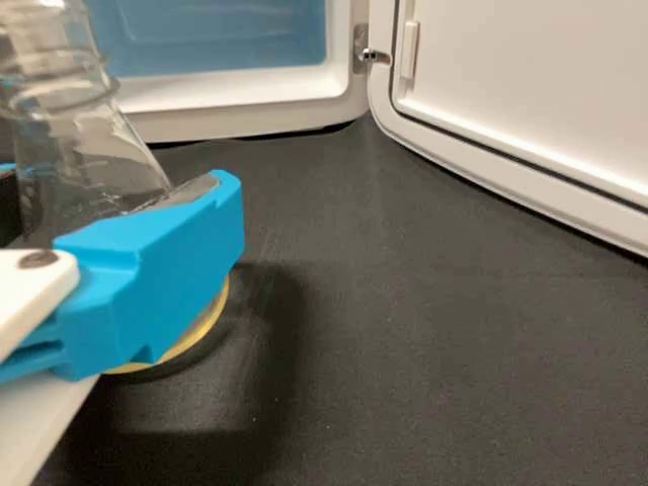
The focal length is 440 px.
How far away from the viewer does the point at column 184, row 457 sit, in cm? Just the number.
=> 15.6
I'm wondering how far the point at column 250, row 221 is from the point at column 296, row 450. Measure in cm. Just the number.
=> 14.4
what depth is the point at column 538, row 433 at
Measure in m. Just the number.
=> 0.156
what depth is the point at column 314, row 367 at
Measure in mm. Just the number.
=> 182
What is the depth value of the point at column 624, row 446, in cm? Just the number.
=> 15.1
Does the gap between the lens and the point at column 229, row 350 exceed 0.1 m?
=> Yes
